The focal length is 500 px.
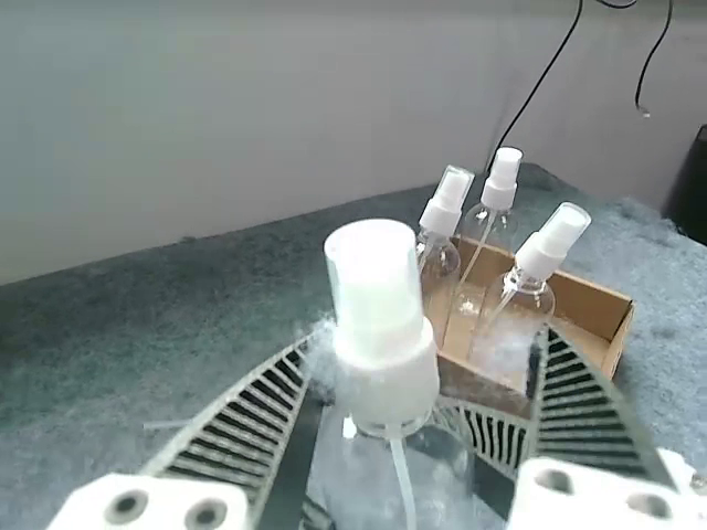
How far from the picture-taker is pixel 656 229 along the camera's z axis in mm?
578

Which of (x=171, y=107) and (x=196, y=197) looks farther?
(x=196, y=197)

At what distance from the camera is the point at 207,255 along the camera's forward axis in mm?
474

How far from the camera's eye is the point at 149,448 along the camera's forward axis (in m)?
0.294

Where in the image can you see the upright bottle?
[370, 476]

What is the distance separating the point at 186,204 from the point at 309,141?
0.138 m

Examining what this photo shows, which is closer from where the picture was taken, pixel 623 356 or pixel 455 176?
pixel 455 176

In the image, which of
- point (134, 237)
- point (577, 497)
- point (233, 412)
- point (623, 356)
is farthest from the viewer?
point (134, 237)

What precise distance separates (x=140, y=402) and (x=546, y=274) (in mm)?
263

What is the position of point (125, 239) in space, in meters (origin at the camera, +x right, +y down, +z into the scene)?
(-0.205, -0.023, 0.450)

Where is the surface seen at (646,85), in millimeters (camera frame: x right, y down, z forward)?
(462, -282, 787)

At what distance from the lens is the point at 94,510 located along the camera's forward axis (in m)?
0.071

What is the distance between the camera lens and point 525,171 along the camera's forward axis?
2.301ft

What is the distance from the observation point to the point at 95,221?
0.428 meters

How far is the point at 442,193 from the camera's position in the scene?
0.307m

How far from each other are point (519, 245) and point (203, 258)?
0.323 meters

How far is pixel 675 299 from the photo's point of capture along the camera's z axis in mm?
467

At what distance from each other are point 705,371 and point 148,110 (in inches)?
19.20
